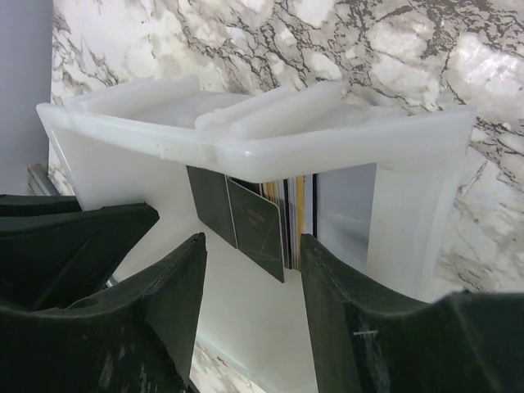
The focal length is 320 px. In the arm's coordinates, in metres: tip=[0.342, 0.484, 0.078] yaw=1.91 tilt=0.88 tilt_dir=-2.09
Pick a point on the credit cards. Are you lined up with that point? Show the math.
Credit cards: pixel (246, 217)
Going straight down, the gripper lands at: (299, 219)
Error right in the picture ≈ -0.033 m
Error up in the picture ≈ -0.002 m
Picture right, in the arm's axes = (cos(yaw), sin(yaw)) = (cos(1.91), sin(1.91)) = (-0.333, 0.943)
Picture up, in the arm's axes = (-sin(yaw), cos(yaw)) = (-0.943, -0.333)
Move = error right × picture right + error up × picture up = -0.033 × (-0.333, 0.943) + (-0.002) × (-0.943, -0.333) = (0.013, -0.030) m
Goal = tip + move = (0.342, 0.484) + (0.013, -0.030) = (0.355, 0.454) m
Length of the move = √(0.013² + (-0.030)²) = 0.033 m
Lined up (within 0.02 m)? 0.033 ≥ 0.02, so no
